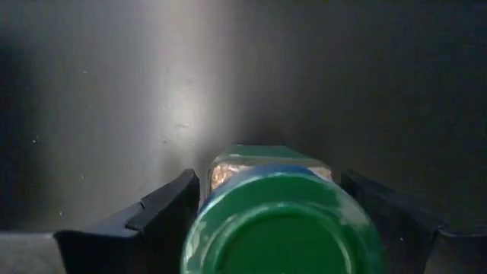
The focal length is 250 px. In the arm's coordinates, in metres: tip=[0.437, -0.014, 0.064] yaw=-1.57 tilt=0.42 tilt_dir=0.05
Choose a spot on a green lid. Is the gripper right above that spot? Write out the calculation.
Green lid: pixel (281, 224)
Going straight down, the gripper lands at: (268, 183)
Offset right in the picture ≈ -0.001 m
Offset up in the picture ≈ -0.002 m
Picture right, in the arm's axes = (cos(yaw), sin(yaw)) = (cos(-1.57), sin(-1.57)) = (0.001, -1.000)
Picture up, in the arm's axes = (-sin(yaw), cos(yaw)) = (1.000, 0.001)
Move = offset right * picture right + offset up * picture up = -0.001 * (0.001, -1.000) + (-0.002) * (1.000, 0.001) = (-0.002, 0.001) m
Target = tip + move = (0.437, -0.014) + (-0.002, 0.001) = (0.435, -0.013) m
Length of the move = sqrt((-0.002)^2 + 0.001^2) = 0.002 m
Lined up (within 0.02 m)? 0.002 < 0.02, so yes
